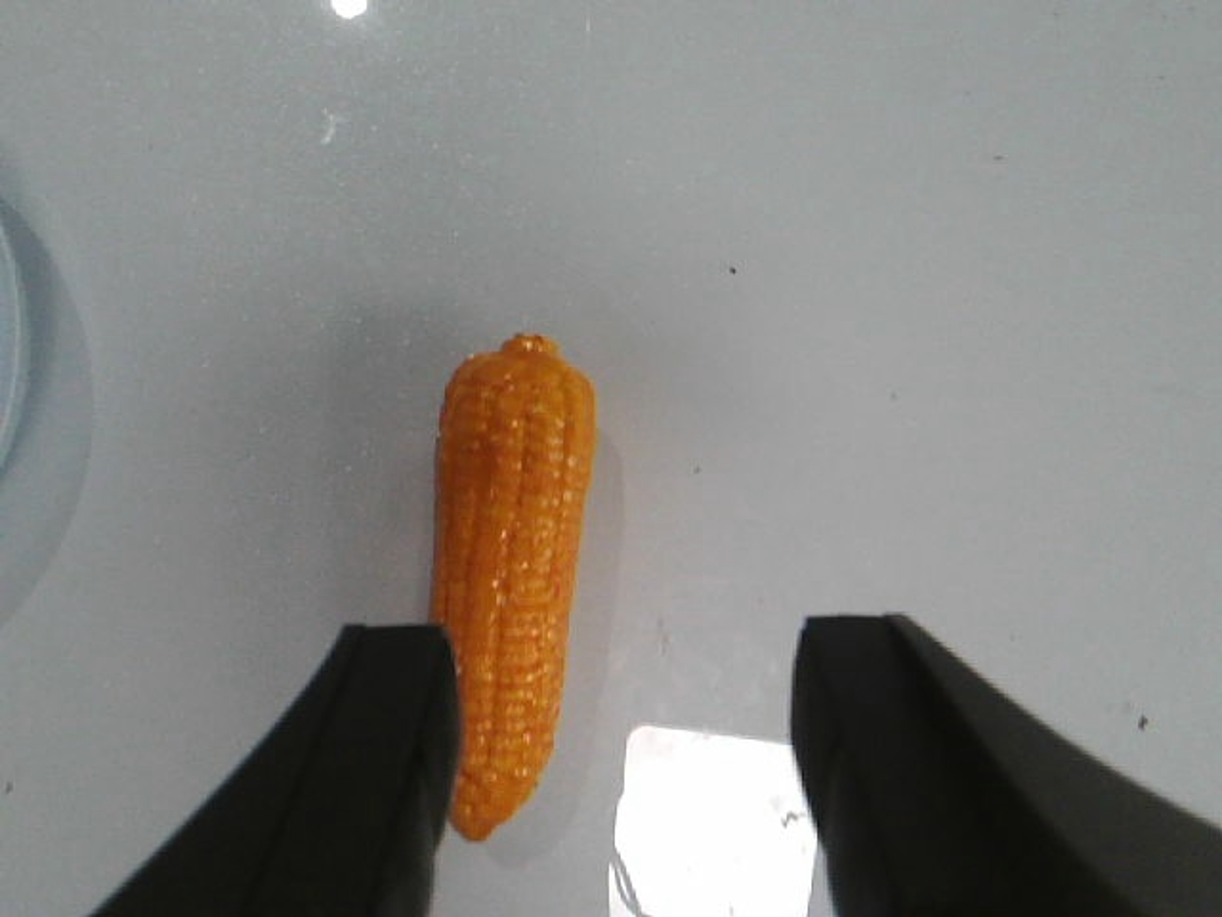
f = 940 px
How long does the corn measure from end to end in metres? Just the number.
0.139

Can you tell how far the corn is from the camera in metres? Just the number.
0.248

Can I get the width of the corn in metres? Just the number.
0.038

